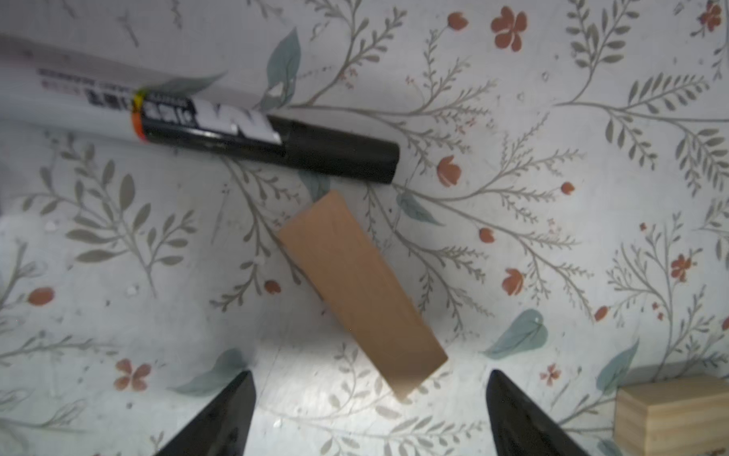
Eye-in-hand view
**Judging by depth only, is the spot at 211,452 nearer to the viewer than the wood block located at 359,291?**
Yep

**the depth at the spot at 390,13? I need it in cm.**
10.5 cm

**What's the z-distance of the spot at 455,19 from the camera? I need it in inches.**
4.3 in

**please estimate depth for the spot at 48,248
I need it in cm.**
9.4 cm

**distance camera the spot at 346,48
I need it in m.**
0.104 m

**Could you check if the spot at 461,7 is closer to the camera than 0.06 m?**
Nope

